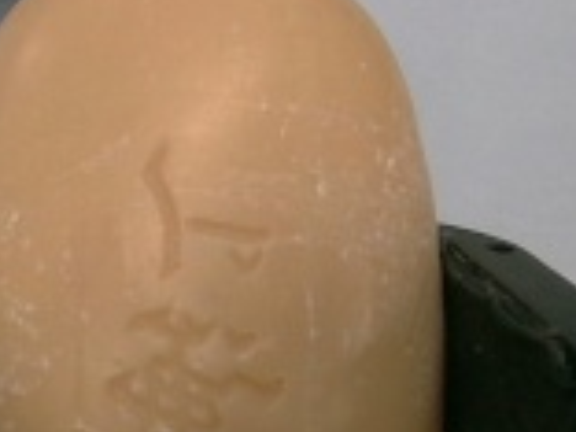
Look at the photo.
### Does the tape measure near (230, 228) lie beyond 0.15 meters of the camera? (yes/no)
Not found.

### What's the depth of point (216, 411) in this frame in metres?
0.077

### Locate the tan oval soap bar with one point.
(186, 337)

